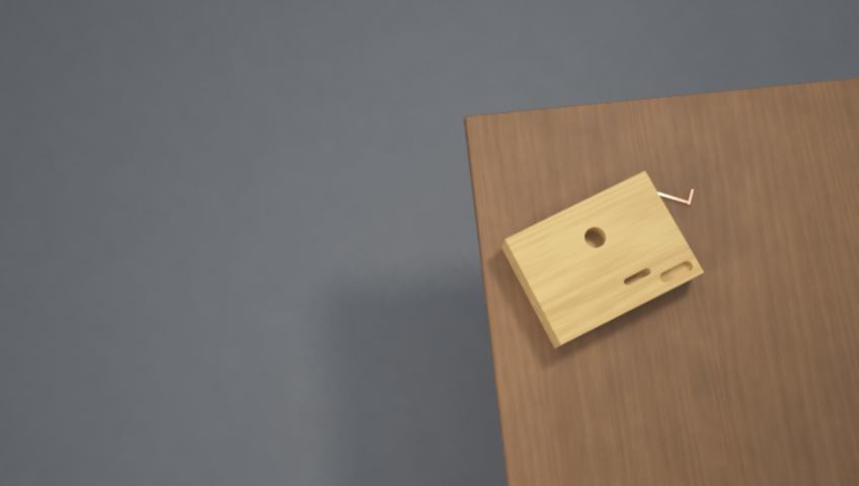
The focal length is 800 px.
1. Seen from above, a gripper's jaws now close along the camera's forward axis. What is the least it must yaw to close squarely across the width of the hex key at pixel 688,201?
18°.
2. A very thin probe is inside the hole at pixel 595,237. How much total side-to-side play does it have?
0.028m.
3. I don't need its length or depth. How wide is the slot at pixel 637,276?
0.009m.
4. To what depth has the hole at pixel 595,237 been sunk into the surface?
0.030m.
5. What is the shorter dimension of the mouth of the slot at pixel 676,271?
0.014m.
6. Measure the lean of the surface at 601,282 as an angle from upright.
90°.
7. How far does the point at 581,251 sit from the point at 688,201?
0.182m.
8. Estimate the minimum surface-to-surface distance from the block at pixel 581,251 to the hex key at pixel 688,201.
0.007m.
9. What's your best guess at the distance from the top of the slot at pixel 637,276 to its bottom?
0.018m.
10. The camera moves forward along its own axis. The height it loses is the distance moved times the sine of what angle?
78°.
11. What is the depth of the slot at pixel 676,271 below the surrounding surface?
0.010m.
